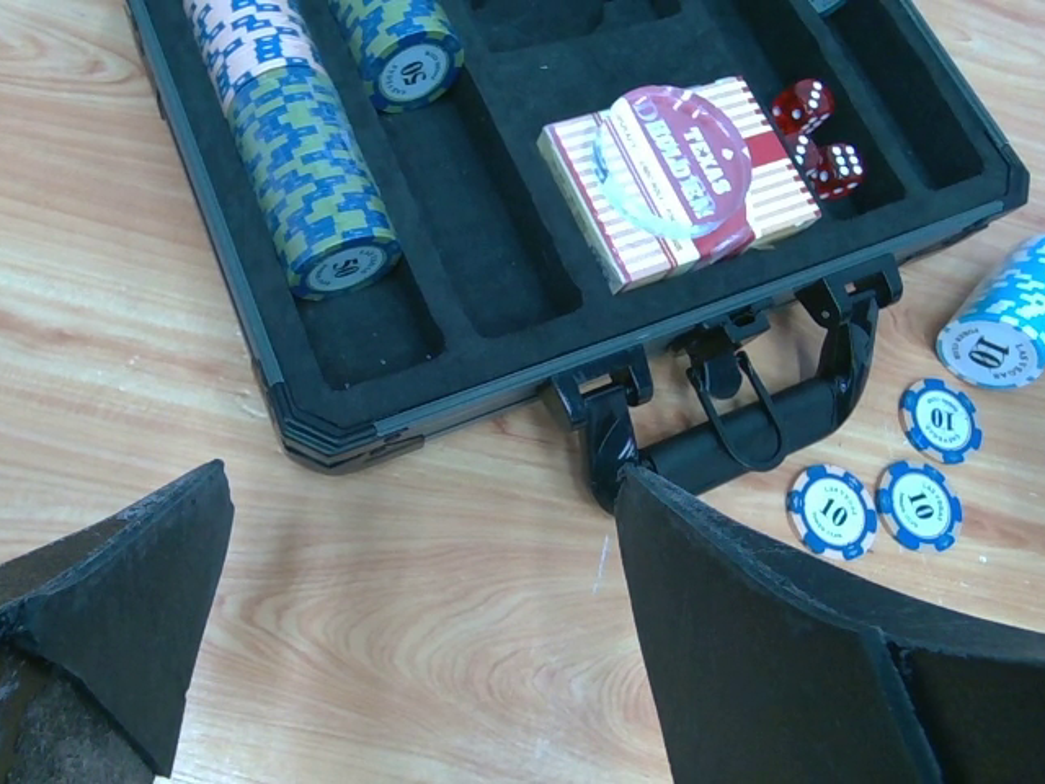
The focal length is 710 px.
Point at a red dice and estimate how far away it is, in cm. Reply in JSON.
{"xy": [836, 178], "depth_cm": 28.7}
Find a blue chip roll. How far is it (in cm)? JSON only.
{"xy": [404, 41], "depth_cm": 24.6}
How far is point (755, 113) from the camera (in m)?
0.269
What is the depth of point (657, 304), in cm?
24.4
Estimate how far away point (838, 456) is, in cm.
30.2
